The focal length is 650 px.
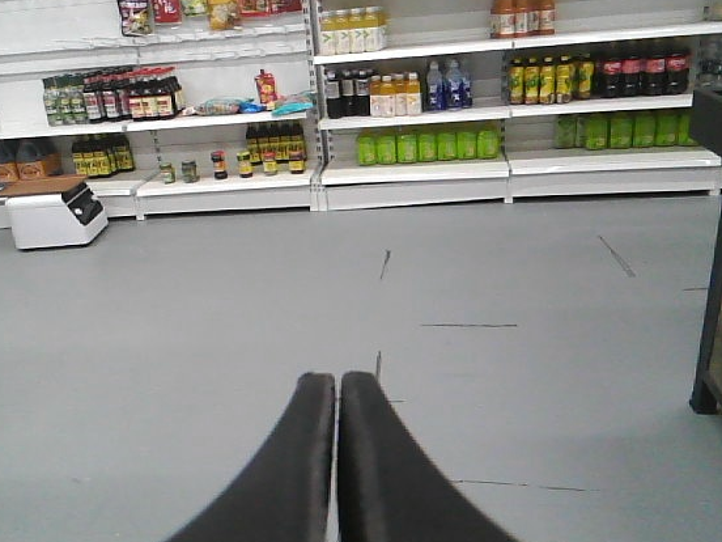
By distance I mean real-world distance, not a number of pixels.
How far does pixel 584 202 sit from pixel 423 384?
1.65 m

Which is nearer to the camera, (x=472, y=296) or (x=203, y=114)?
(x=472, y=296)

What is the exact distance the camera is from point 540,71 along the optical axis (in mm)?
3009

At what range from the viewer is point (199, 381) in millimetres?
1877

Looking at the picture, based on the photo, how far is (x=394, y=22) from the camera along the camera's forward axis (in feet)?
10.49

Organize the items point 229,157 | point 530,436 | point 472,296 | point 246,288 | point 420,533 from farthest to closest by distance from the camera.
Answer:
point 229,157
point 246,288
point 472,296
point 530,436
point 420,533

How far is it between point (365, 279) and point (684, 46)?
1.95m

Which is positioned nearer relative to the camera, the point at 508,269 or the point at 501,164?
the point at 508,269

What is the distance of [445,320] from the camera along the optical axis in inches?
83.05

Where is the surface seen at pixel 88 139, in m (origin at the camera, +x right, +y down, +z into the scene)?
(-1.491, -0.719, 3.490)

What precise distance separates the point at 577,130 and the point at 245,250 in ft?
5.78

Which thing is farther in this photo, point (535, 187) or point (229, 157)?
point (229, 157)

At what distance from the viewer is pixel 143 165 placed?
11.925ft

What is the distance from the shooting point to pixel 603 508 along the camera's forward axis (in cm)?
135.6

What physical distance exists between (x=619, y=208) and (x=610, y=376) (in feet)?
4.51

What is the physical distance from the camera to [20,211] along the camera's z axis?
294.1cm

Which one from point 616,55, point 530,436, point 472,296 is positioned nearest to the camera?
point 530,436

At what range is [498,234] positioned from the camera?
275.5 cm

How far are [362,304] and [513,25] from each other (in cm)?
159.2

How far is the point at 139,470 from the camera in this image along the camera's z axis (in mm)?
1548

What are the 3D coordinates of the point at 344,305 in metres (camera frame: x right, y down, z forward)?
(-0.059, 0.122, 2.254)

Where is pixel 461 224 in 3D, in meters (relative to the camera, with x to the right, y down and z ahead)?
(0.444, -0.207, 2.901)

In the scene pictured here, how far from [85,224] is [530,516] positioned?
8.095 ft
